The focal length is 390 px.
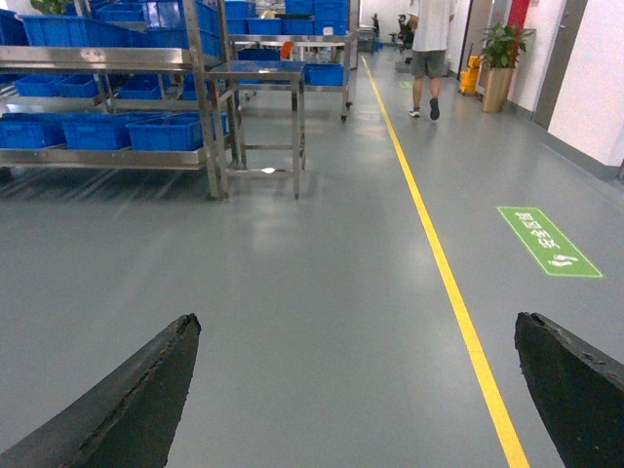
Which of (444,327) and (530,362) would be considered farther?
(444,327)

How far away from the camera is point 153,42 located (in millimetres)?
2406

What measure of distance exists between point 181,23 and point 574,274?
2.563 metres

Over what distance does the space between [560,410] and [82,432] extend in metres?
0.093

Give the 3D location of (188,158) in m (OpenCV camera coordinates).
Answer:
(-0.754, -0.488, 2.277)

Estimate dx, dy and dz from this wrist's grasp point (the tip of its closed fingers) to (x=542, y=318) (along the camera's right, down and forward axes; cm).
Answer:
(4.7, -0.4, -0.3)

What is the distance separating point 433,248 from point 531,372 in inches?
80.39

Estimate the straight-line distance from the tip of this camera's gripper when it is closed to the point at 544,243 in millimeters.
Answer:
2366

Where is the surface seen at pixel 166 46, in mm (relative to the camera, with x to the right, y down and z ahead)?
(-941, -1214, 2413)

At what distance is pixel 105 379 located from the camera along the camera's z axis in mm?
73

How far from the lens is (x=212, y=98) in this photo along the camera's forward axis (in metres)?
2.275

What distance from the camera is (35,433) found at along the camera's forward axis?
63mm

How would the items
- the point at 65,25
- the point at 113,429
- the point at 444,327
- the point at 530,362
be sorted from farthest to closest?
1. the point at 65,25
2. the point at 444,327
3. the point at 530,362
4. the point at 113,429

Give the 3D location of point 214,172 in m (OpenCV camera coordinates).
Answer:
(-0.655, -0.441, 2.457)

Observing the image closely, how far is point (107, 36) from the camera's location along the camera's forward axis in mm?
2200

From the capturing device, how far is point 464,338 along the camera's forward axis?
1493 mm

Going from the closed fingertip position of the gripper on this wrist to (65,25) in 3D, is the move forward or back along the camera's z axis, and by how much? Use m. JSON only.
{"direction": "forward", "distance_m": 1.899}

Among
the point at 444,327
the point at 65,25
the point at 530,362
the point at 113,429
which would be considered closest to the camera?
the point at 113,429

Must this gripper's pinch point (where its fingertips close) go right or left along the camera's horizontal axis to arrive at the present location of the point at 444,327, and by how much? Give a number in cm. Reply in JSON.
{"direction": "right", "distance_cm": 48.8}

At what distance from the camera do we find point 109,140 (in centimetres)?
230.4

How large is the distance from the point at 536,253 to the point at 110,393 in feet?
7.503

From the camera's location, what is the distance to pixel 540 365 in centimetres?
8.9

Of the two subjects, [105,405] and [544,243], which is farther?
[544,243]

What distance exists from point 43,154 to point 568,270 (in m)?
2.937

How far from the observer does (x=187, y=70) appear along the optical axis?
2077 mm

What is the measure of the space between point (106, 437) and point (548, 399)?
0.089m

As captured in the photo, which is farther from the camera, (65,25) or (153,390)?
(65,25)
